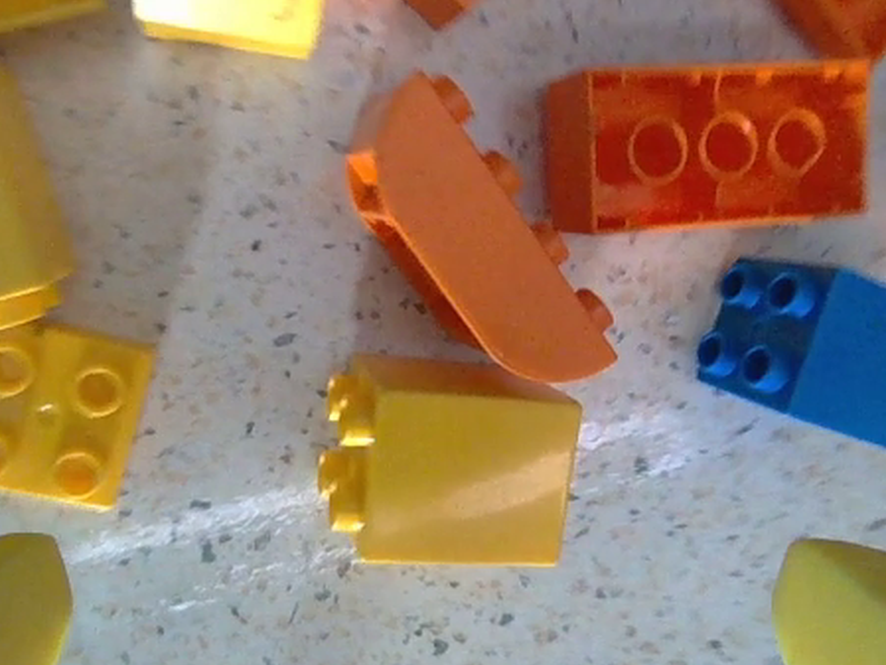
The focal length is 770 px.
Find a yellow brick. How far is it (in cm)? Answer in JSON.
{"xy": [458, 458], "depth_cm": 13.7}
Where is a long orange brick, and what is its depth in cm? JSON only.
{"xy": [705, 145], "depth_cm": 15.2}
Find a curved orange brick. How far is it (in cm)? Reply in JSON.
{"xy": [468, 227], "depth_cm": 13.2}
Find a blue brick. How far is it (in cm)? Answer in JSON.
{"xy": [833, 358], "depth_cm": 15.3}
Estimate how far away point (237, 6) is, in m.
0.13
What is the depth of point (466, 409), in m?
0.14
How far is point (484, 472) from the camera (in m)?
0.14
